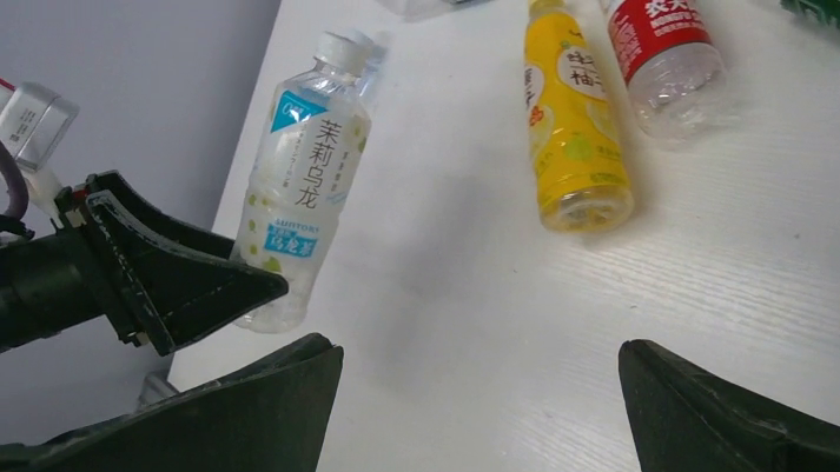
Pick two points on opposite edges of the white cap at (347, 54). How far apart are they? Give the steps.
Actual span ≈ 3.1 cm
Opposite edges: (319, 42), (365, 63)
Apparent span = √((365 - 319)² + (63 - 42)²) = 51 px
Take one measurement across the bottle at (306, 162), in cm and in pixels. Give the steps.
Actual span ≈ 20.7 cm
Opposite edges: (256, 329), (344, 37)
Apparent span = √((344 - 256)² + (329 - 37)²) = 305 px
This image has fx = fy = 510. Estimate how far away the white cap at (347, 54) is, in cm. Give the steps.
Depth = focal length × actual span / apparent span = 510 × 3.1 / 51 = 31.0 cm
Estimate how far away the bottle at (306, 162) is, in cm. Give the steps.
Depth = focal length × actual span / apparent span = 510 × 20.7 / 305 = 34.6 cm
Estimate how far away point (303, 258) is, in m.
0.35
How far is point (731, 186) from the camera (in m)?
0.35
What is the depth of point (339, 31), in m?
0.63
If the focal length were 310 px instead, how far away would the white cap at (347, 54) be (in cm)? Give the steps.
Depth = focal length × actual span / apparent span = 310 × 3.1 / 51 = 18.8 cm
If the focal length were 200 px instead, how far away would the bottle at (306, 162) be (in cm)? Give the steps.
Depth = focal length × actual span / apparent span = 200 × 20.7 / 305 = 13.6 cm
